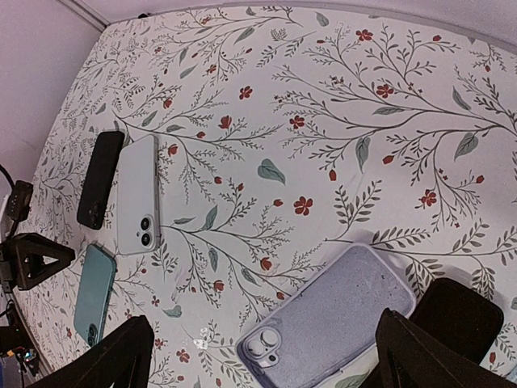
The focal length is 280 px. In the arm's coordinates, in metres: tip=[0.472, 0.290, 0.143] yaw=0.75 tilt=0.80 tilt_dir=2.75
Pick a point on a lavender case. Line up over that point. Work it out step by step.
Lavender case: pixel (324, 327)
Where the gripper would land: (325, 295)
Gap right in the picture ≈ -0.001 m
Gap up in the picture ≈ -0.028 m
Picture right, in the arm's axes = (cos(yaw), sin(yaw)) = (cos(0.75), sin(0.75)) = (0.732, 0.682)
Picture up, in the arm's axes = (-sin(yaw), cos(yaw)) = (-0.682, 0.732)
Move = gap right * picture right + gap up * picture up = -0.001 * (0.732, 0.682) + (-0.028) * (-0.682, 0.732) = (0.018, -0.021) m
Goal = tip + move = (0.472, 0.290) + (0.018, -0.021) = (0.490, 0.269) m
Length of the move = sqrt(0.018^2 + (-0.021)^2) = 0.028 m
Lined up already (within 0.02 m)? 0.028 >= 0.02, so no
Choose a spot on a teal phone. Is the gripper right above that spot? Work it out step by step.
Teal phone: pixel (98, 276)
Where the gripper would land: (325, 295)
Gap right in the picture ≈ -0.294 m
Gap up in the picture ≈ 0.004 m
Picture right, in the arm's axes = (cos(yaw), sin(yaw)) = (cos(0.75), sin(0.75)) = (0.732, 0.682)
Picture up, in the arm's axes = (-sin(yaw), cos(yaw)) = (-0.682, 0.732)
Move = gap right * picture right + gap up * picture up = -0.294 * (0.732, 0.682) + 0.004 * (-0.682, 0.732) = (-0.218, -0.198) m
Goal = tip + move = (0.472, 0.290) + (-0.218, -0.198) = (0.254, 0.092) m
Length of the move = sqrt((-0.218)^2 + (-0.198)^2) = 0.294 m
Lined up (within 0.02 m)? 0.294 >= 0.02, so no
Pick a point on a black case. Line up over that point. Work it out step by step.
Black case: pixel (95, 186)
Where the gripper would land: (325, 295)
Gap right in the picture ≈ -0.312 m
Gap up in the picture ≈ 0.133 m
Picture right, in the arm's axes = (cos(yaw), sin(yaw)) = (cos(0.75), sin(0.75)) = (0.732, 0.682)
Picture up, in the arm's axes = (-sin(yaw), cos(yaw)) = (-0.682, 0.732)
Move = gap right * picture right + gap up * picture up = -0.312 * (0.732, 0.682) + 0.133 * (-0.682, 0.732) = (-0.319, -0.115) m
Goal = tip + move = (0.472, 0.290) + (-0.319, -0.115) = (0.153, 0.175) m
Length of the move = sqrt((-0.319)^2 + (-0.115)^2) = 0.339 m
Lined up already (within 0.02 m)? 0.339 >= 0.02, so no
